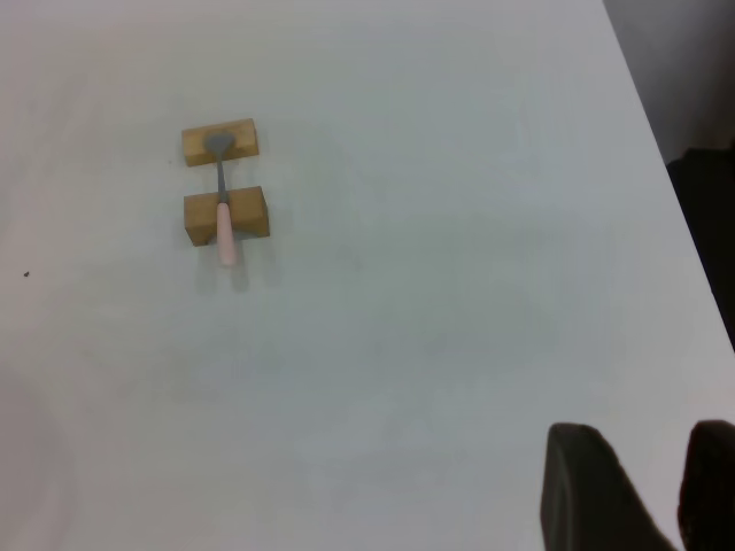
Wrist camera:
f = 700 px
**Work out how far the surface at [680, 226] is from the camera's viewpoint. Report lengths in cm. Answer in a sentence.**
The z-distance from the camera to the surface at [680, 226] is 55.3 centimeters.

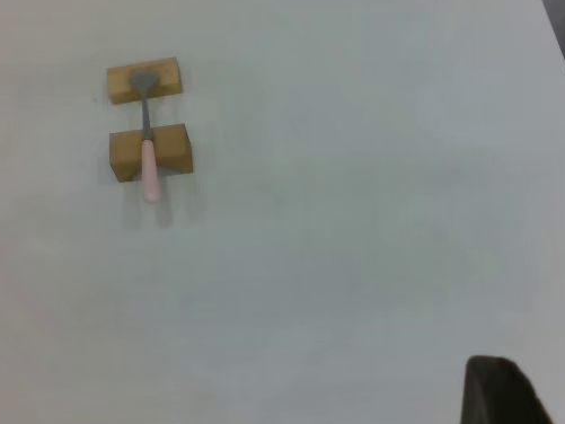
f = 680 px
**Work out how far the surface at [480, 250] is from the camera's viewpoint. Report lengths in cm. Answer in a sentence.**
The z-distance from the camera to the surface at [480, 250] is 51.8 centimeters.

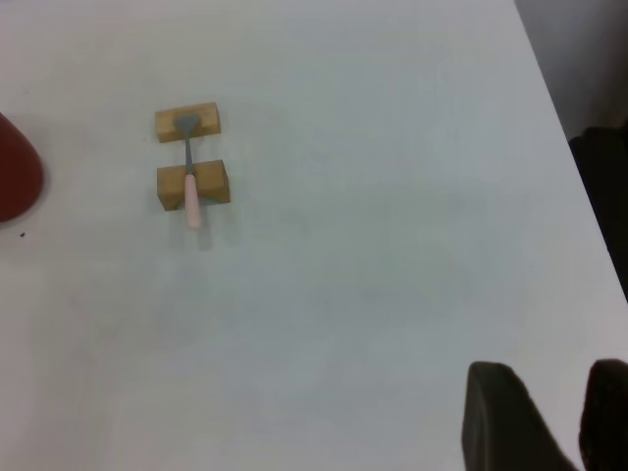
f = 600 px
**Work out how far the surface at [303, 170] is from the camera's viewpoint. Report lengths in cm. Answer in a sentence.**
The z-distance from the camera to the surface at [303, 170] is 57.3 centimeters.

